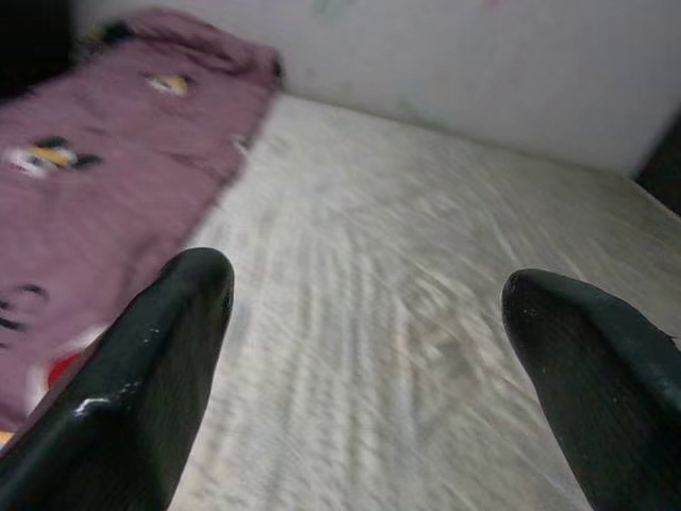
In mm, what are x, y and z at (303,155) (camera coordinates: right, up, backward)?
(-92, 228, -985)

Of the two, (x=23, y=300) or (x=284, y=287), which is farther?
(x=284, y=287)

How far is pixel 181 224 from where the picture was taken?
2.103ft

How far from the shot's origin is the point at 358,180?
952 millimetres

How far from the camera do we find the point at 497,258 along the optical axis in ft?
2.728

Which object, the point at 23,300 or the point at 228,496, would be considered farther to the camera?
the point at 23,300

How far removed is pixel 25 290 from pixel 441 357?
1.627 ft

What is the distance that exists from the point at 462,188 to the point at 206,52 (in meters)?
0.790

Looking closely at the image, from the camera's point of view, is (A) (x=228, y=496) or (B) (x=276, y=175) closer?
(A) (x=228, y=496)

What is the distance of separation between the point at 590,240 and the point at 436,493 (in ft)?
2.695

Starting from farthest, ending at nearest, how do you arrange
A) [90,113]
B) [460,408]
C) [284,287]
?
[90,113], [284,287], [460,408]

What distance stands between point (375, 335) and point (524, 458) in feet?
0.729

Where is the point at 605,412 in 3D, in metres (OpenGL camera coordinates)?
(0.041, -0.024, -0.067)

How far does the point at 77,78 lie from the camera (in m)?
0.943

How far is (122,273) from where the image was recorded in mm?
508

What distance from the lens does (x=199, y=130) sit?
35.09 inches

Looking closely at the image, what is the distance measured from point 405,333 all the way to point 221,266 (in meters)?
0.524

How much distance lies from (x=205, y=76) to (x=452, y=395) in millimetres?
1024

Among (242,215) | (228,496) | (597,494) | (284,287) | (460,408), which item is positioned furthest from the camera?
(242,215)

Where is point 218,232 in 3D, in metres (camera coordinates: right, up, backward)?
(-0.197, 0.037, -0.677)

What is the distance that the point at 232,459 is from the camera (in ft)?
1.315

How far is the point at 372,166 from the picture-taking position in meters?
1.033

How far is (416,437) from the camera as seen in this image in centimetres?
46.8
